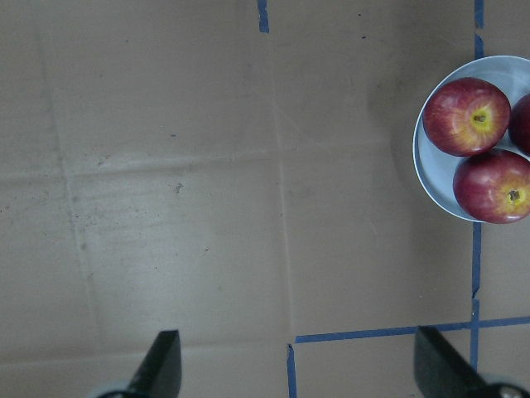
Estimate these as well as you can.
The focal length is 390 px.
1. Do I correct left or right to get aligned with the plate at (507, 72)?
Right.
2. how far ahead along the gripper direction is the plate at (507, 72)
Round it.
Approx. 0.28 m.
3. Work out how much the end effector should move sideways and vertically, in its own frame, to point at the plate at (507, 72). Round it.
Right 0.25 m, then up 0.17 m.
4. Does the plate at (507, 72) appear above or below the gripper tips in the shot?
Above.
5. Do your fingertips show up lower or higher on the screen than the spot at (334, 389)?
Higher.
